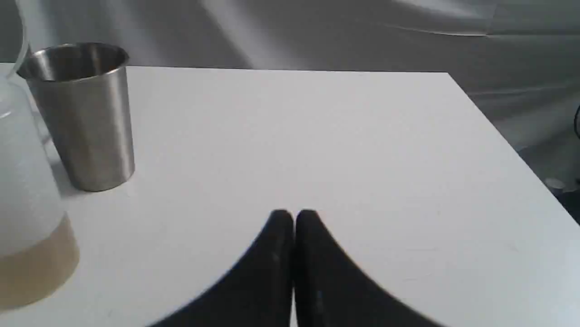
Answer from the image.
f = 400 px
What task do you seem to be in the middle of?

unclear; perhaps handling the containers

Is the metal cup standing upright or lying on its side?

upright

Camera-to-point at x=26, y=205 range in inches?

Around 10.5 inches

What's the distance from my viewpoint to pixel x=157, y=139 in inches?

Around 19.0 inches

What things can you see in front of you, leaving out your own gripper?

metal cup, whitish container, white table

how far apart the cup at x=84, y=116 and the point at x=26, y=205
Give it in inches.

Around 4.4 inches

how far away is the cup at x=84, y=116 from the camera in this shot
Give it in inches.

Around 13.9 inches

